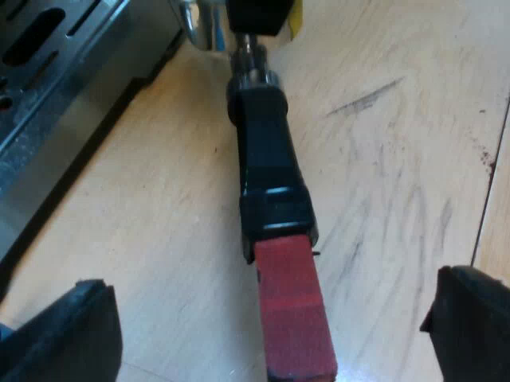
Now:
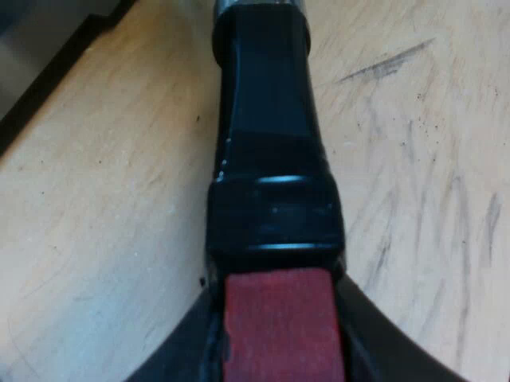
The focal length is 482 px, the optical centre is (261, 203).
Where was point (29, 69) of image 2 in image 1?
[91, 121]
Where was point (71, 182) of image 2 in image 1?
[123, 202]
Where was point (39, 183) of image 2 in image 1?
[100, 204]
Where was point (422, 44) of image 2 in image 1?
[394, 82]
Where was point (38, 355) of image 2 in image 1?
hidden
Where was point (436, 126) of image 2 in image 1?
[402, 148]
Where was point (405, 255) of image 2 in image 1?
[374, 248]
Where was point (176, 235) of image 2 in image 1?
[200, 238]
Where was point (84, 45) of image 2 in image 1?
[129, 98]
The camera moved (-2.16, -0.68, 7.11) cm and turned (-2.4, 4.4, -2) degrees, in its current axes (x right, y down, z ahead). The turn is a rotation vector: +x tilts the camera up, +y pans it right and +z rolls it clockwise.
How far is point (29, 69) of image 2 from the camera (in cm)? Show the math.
In image 1: (91, 121)
Lens distortion: small
Corrected for the turn = (91, 121) rotated by (2.4, -4.4, 2) degrees = (50, 90)
Parallax in x = 50 − 29 = 21 px
Pixels from centre = 50 − 261 = -211 px
Depth = (focal length × move right − pixels from centre × move ahead) / parallax = (482 × (-2.16) − (-211) × 7.11) / 21 = (-1041.12 − (-1500.21)) / 21 = 459.09 / 21 = 21.9 cm
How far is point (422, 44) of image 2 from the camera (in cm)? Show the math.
In image 1: (394, 82)
Lens distortion: small
Corrected for the turn = (394, 82) rotated by (2.4, -4.4, 2) degrees = (361, 67)
Parallax in x = 361 − 422 = -61 px
Pixels from centre = 361 − 261 = 100 px
Depth = (focal length × move right − pixels from centre × move ahead) / parallax = (482 × (-2.16) − 100 × 7.11) / (-61) = (-1041.12 − 711) / (-61) = -1752.12 / (-61) = 28.7 cm
